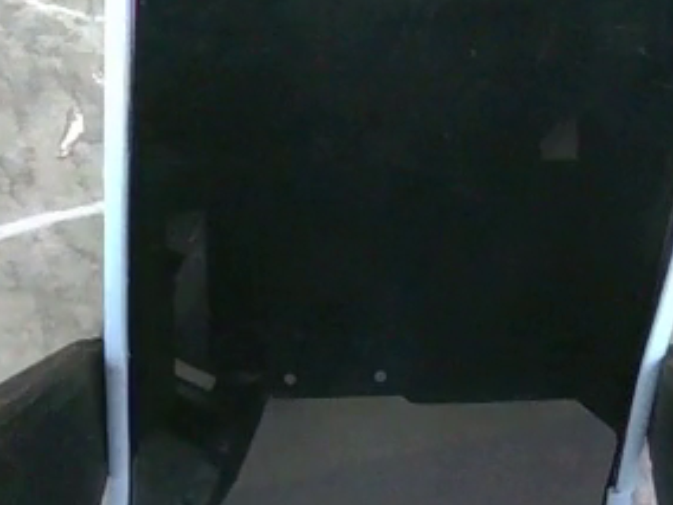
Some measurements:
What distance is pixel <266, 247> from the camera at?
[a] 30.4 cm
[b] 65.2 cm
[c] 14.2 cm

c

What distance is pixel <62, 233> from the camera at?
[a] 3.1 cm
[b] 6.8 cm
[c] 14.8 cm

c

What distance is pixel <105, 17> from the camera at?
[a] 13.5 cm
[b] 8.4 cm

a

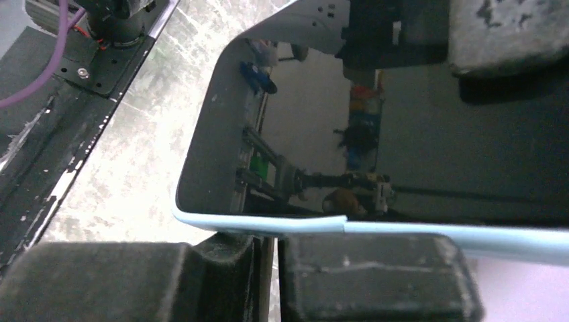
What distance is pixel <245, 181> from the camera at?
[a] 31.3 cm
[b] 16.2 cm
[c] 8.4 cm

c

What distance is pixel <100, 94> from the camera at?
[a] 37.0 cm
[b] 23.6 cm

a

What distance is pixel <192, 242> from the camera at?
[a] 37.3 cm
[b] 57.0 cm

a

